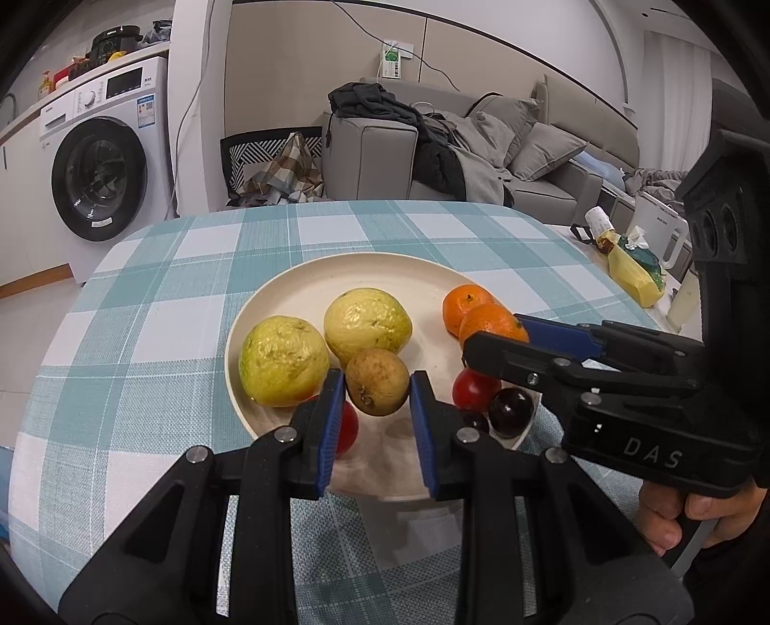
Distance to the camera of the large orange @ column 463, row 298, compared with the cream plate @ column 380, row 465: farther.
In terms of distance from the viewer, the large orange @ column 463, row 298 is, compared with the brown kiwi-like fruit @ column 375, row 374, farther.
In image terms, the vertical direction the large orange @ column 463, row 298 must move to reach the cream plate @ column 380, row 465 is down.
